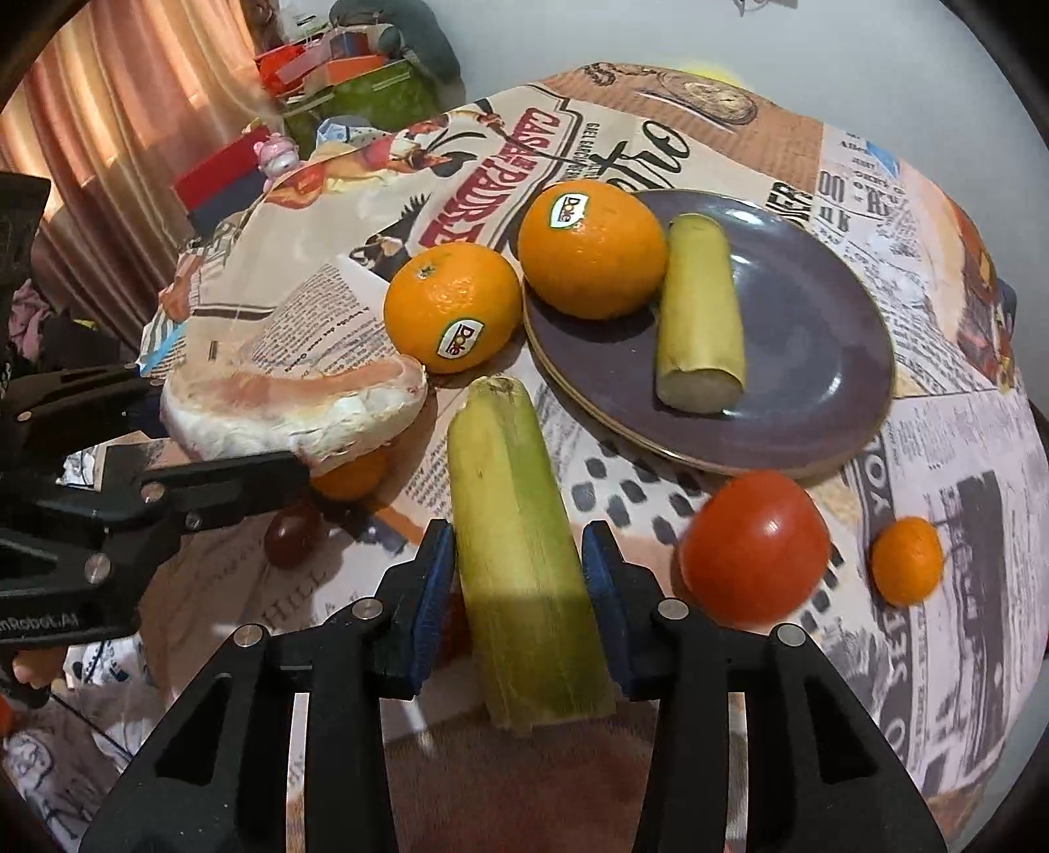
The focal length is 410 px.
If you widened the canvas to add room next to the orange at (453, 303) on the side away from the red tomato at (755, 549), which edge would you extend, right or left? Left.
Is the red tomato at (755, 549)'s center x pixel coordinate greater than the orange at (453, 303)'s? Yes.
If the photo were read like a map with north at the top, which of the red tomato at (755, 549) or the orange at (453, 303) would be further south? The red tomato.
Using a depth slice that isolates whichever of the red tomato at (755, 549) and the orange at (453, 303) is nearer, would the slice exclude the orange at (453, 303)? Yes.
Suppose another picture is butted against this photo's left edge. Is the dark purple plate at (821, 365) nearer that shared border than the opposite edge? No.
